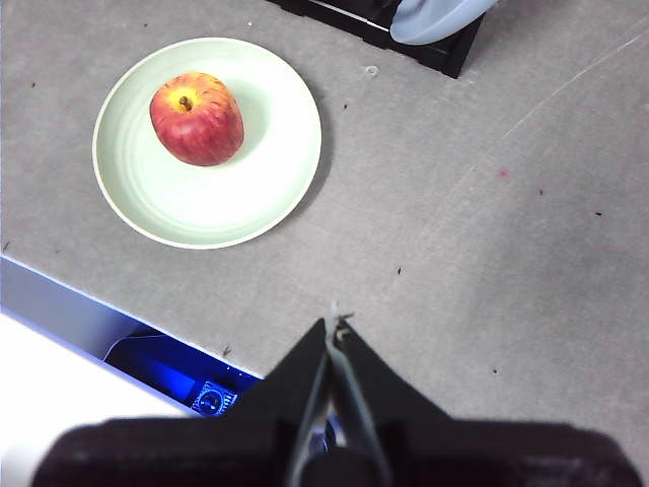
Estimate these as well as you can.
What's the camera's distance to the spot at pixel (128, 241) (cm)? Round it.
40
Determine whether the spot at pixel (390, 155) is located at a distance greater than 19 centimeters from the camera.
yes
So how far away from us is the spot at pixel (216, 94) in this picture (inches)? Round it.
14
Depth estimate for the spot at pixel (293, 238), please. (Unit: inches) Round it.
16
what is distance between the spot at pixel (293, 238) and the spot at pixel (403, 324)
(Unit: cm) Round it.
12
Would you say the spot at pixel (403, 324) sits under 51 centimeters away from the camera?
yes
